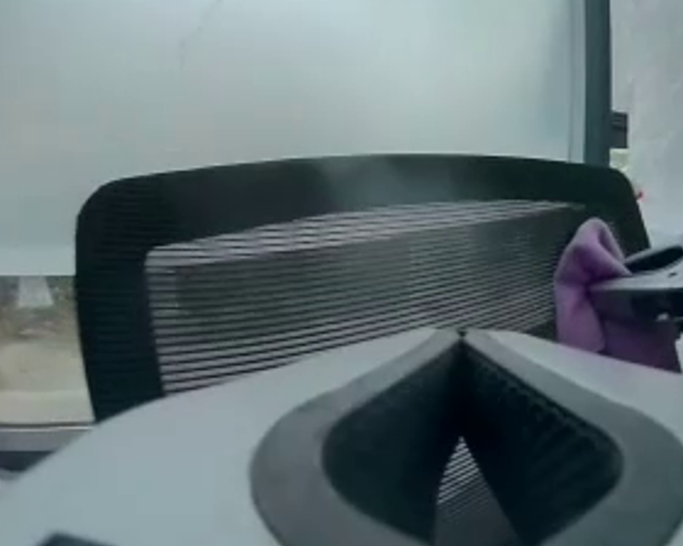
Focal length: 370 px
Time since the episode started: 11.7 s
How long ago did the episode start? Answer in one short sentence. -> The episode started 11.7 s ago.
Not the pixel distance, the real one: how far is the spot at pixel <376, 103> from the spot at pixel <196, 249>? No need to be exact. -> around 633 millimeters
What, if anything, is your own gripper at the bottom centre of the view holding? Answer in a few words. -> Nothing
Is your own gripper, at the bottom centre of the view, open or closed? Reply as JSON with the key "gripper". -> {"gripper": "closed"}
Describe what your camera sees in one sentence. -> My gripper is in front of a black mesh chair back, with a purple cloth held by another gripper-like device on the right and a large pale window or screen behind.
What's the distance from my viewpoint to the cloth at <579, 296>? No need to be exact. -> around 274 millimeters
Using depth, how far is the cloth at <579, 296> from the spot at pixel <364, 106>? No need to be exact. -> around 617 millimeters
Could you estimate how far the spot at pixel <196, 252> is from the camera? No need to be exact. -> around 237 millimeters
